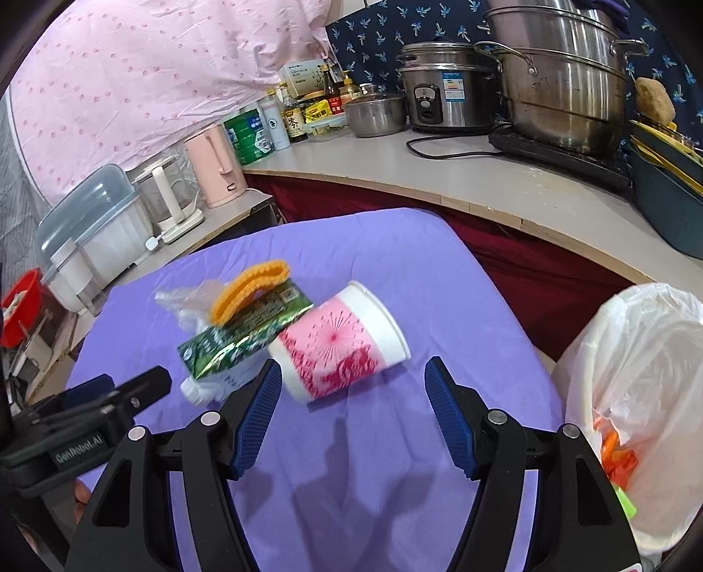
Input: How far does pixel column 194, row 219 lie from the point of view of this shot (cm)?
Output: About 63.3 centimetres
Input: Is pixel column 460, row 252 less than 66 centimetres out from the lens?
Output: Yep
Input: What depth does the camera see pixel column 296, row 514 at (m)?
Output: About 0.134 metres
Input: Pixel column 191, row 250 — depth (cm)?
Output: About 56.4 centimetres
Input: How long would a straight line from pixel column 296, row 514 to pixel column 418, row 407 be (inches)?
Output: About 4.5 inches
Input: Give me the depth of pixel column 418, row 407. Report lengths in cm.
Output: About 17.7 centimetres
